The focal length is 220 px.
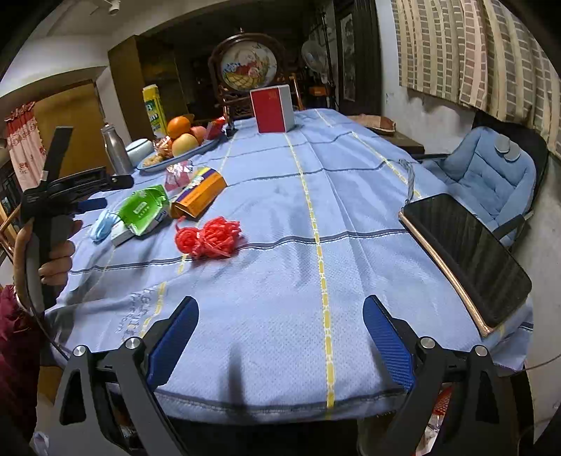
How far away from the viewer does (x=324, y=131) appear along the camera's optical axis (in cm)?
51.8

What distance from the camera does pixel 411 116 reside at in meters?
1.123

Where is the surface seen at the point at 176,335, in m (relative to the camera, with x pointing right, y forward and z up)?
(-0.048, 0.083, -0.044)

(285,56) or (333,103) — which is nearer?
(285,56)

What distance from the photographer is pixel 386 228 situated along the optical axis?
0.217 meters

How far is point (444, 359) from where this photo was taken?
5.4 centimetres

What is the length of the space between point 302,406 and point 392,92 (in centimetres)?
187.4

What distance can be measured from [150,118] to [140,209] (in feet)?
2.015

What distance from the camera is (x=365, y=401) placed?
102 mm

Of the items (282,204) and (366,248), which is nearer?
(366,248)

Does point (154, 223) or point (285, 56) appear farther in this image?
point (285, 56)

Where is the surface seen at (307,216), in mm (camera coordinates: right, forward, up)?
(30, 254, 27)

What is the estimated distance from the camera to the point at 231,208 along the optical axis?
295 millimetres

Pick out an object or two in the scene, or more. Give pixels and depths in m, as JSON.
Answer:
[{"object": "red box", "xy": [270, 111], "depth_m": 0.537}, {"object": "tablecloth", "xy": [351, 218], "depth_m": 0.241}]

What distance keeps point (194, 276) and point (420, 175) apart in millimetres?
343

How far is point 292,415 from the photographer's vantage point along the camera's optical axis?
0.337 feet

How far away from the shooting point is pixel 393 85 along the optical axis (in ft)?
3.858

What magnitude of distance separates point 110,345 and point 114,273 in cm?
12.7
